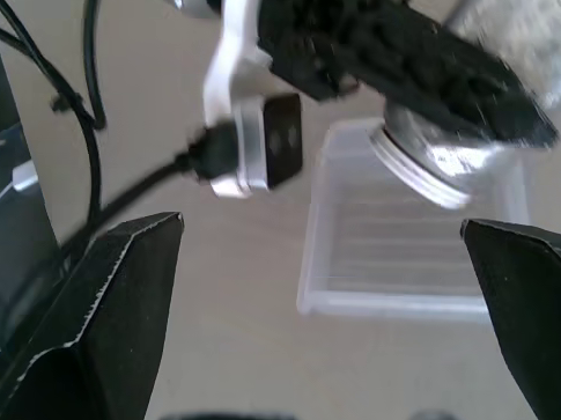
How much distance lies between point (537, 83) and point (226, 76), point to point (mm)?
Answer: about 111 millimeters
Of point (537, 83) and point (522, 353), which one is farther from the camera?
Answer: point (537, 83)
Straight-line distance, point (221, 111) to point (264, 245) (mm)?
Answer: about 120 millimeters
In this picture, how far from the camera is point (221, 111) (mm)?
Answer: about 183 millimeters
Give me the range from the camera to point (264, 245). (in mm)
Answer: about 285 millimeters
